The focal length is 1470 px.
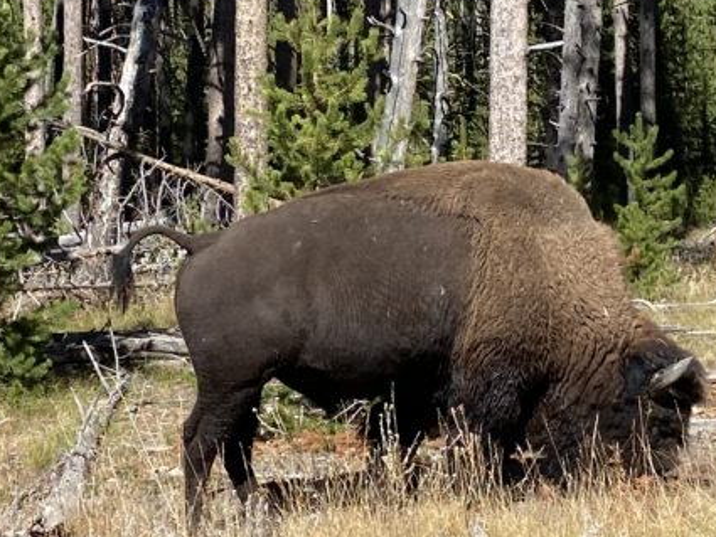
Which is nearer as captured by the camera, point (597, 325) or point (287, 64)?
point (597, 325)

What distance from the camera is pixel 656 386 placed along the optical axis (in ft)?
27.7

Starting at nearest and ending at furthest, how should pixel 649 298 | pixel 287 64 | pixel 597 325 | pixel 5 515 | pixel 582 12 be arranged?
pixel 5 515 < pixel 597 325 < pixel 649 298 < pixel 582 12 < pixel 287 64

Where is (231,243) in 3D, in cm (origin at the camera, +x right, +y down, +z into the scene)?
(-72, -14, 839)

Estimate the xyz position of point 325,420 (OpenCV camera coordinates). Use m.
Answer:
(-0.25, 1.15, 11.24)

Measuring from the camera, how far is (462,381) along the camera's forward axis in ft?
27.8

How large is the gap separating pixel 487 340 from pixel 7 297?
20.7 ft

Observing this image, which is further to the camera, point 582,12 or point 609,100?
point 609,100

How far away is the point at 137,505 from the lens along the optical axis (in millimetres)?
8121

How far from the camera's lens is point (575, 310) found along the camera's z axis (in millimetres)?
8617

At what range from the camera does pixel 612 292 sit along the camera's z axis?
8.74 meters

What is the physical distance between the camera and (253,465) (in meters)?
10.5

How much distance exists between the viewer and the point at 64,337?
15.4 metres

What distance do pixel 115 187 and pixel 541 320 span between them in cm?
1050

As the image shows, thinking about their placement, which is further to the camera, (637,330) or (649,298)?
(649,298)

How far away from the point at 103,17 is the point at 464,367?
26253mm

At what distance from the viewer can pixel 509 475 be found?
8775mm

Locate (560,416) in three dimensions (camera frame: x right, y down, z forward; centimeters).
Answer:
(115, 85, 864)

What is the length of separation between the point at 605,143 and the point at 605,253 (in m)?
28.2

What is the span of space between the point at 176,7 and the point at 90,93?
14324 millimetres

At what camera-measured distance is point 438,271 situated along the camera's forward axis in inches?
332

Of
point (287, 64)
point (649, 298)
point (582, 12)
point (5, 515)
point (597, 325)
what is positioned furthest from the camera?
point (287, 64)

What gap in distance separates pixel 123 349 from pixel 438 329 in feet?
23.7
